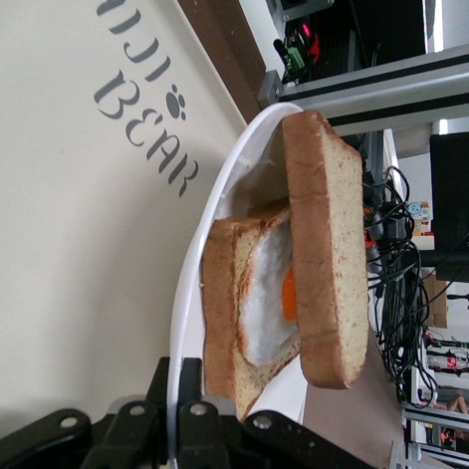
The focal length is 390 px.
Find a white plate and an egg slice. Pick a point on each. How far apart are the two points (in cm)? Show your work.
White plate: at (251, 179), depth ≈ 19.8 cm
Egg slice: at (266, 325), depth ≈ 18.4 cm
Offset across the image ≈ 7.1 cm
Depth offset = 19.8 − 18.4 = 1.4 cm
Straight-line distance = √(offset across the image² + depth offset²) = √(7.1² + 1.4²) = 7.2 cm
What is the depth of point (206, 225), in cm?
14.3
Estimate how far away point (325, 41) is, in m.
0.453
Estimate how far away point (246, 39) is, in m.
0.319
